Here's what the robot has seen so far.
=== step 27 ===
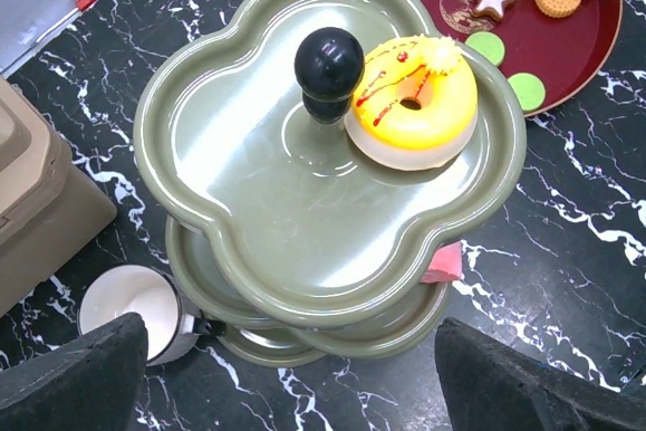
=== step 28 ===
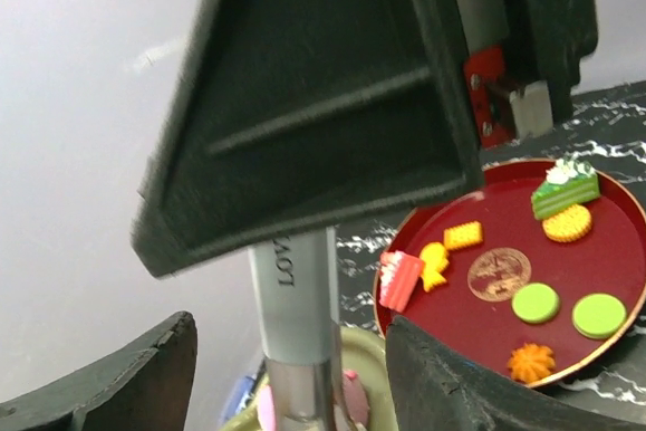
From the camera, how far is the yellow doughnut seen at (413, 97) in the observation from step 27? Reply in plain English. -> It's 24.2 cm away.
